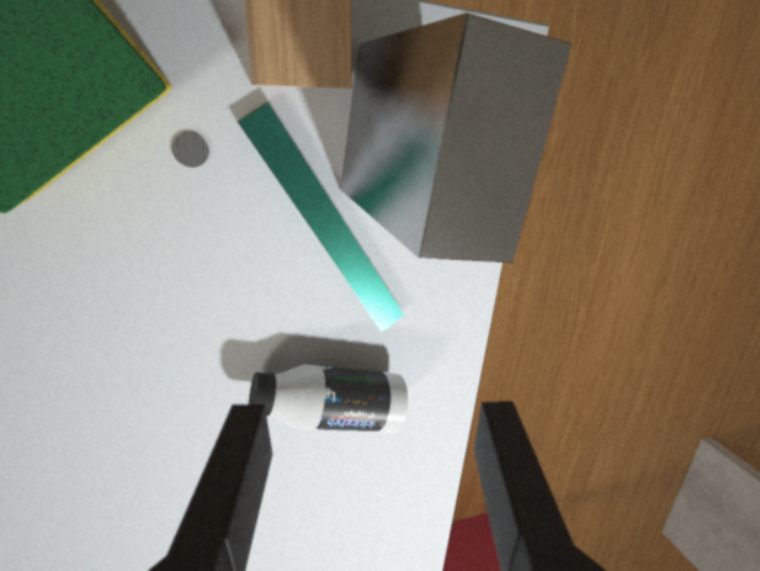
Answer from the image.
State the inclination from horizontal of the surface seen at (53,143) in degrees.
Around 0°
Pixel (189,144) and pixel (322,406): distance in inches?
Around 7.5 inches
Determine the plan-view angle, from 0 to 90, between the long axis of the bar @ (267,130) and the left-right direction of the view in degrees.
Around 60°
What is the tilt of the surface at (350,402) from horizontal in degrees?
Around 29°
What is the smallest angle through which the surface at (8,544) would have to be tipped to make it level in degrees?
Around 0°
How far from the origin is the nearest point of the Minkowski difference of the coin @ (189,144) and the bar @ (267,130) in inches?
Around 0.9 inches
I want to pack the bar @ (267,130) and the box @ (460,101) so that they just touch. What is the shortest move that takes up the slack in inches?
Around 0.4 inches
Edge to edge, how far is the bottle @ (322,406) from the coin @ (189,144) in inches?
Around 5.7 inches
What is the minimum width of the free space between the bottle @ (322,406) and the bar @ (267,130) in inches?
Around 1.3 inches
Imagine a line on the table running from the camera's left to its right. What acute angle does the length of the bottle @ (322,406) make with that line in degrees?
Around 18°
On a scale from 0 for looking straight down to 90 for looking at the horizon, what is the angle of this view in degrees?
Around 30°
